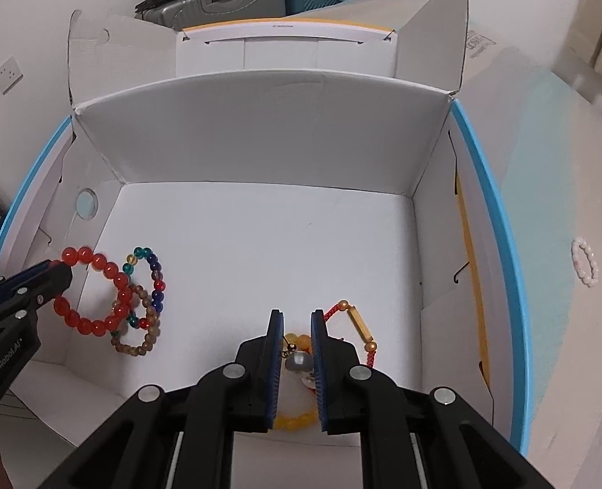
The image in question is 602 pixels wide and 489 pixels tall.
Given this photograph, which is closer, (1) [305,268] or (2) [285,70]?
(2) [285,70]

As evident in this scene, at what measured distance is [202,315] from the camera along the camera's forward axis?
0.204m

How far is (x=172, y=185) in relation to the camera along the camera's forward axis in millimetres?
269

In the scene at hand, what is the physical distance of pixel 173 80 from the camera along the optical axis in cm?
16.5

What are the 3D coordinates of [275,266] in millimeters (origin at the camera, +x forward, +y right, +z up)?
(222, -21, -18)

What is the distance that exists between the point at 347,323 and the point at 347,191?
124 mm

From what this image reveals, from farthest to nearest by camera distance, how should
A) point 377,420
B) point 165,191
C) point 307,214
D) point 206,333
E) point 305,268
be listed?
point 165,191
point 307,214
point 305,268
point 206,333
point 377,420

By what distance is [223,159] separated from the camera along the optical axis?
23.8 cm

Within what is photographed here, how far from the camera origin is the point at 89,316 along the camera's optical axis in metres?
0.203

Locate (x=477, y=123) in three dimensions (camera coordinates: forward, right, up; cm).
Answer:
(34.2, 28.1, 19.5)

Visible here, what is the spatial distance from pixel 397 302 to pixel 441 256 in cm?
5.3

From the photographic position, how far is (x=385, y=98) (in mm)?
167

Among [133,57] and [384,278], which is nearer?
[384,278]

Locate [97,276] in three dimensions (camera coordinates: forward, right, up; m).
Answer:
(0.222, -0.207, -0.031)

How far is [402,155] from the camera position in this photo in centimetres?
21.0

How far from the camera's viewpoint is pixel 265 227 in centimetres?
24.0

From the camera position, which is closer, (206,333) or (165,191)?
(206,333)

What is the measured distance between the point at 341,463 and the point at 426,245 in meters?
0.182

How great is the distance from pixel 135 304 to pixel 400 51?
442 millimetres

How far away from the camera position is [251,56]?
1.101 ft

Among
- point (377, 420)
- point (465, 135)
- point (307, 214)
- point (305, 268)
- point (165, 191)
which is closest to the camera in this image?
point (377, 420)

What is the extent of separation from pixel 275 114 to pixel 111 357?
0.247 m

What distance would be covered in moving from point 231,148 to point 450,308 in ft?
0.697
